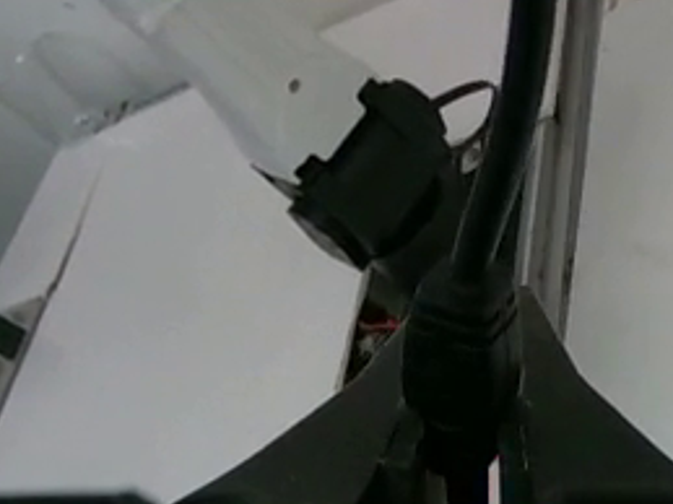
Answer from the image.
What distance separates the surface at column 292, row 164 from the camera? 19.1 inches
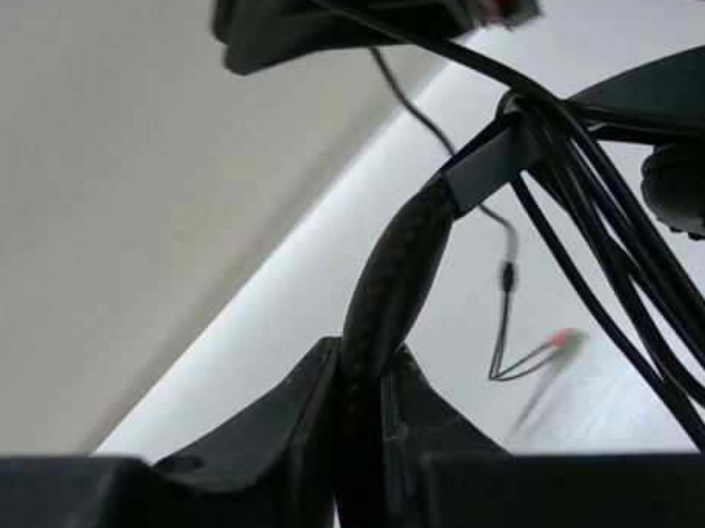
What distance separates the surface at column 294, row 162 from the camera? 27.4 inches
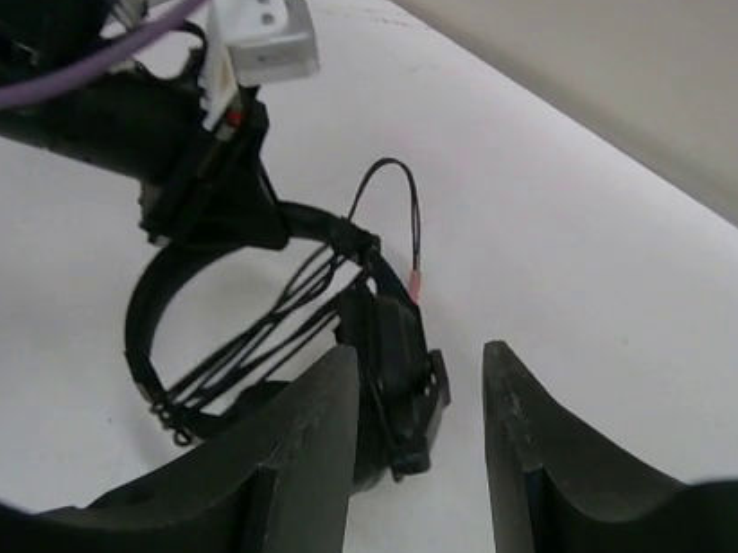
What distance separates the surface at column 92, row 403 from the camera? 20.4 inches
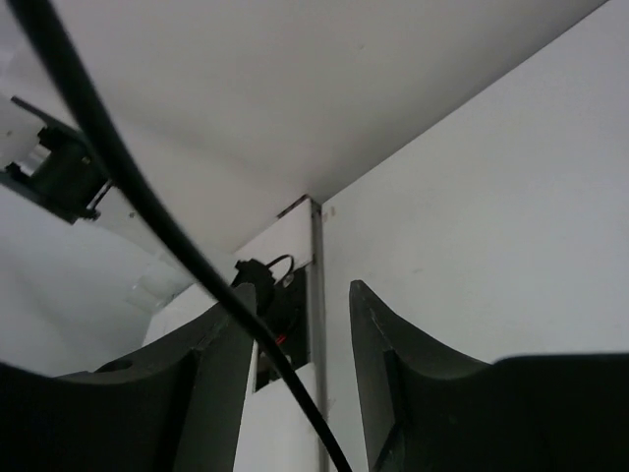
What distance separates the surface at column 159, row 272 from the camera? 41.0 inches
